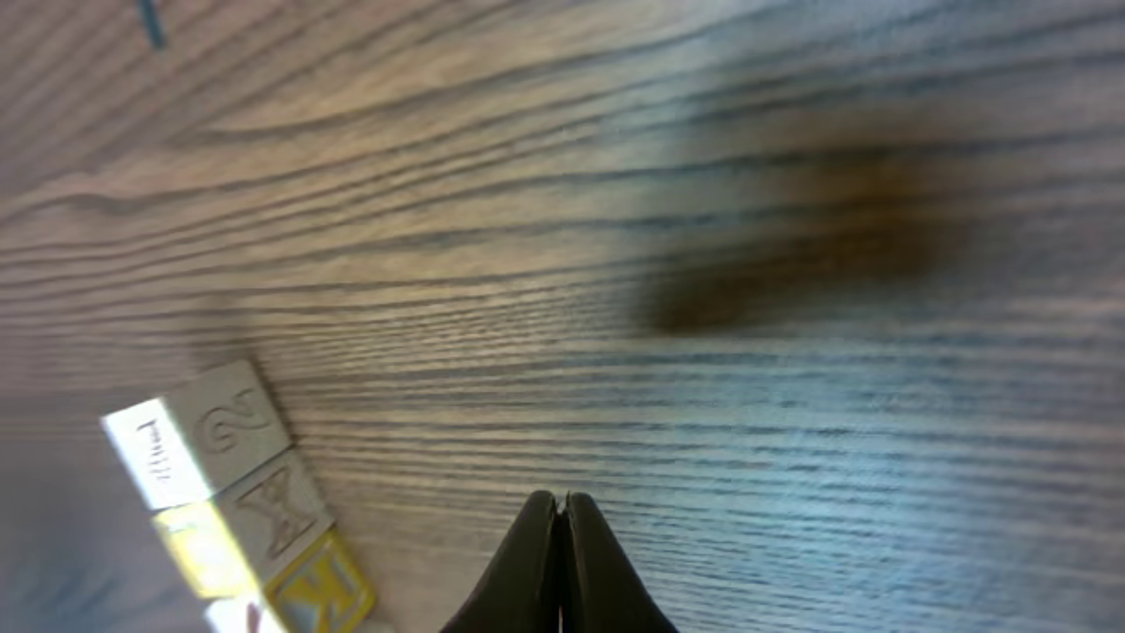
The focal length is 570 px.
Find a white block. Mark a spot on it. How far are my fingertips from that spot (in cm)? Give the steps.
Where the fingertips would meet: at (556, 523), depth ≈ 9.5 cm
White block: at (197, 436), depth ≈ 15.2 cm
Forward = object depth − fingertip depth = 15.2 − 9.5 = 5.7 cm
Right of the fingertips ≈ -9.6 cm
Down from the fingertips ≈ -0.2 cm
Distance = √(forward² + right² + down²) = √(5.7² + (-9.6)² + (-0.2)²) = 11.2 cm
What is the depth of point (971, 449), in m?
0.104
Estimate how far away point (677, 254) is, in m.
0.113
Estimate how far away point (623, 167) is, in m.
0.112
